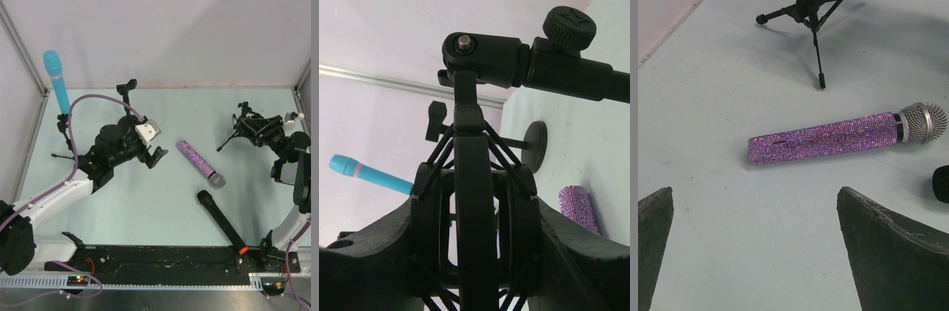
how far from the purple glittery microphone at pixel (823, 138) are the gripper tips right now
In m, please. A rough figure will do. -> About 0.22 metres
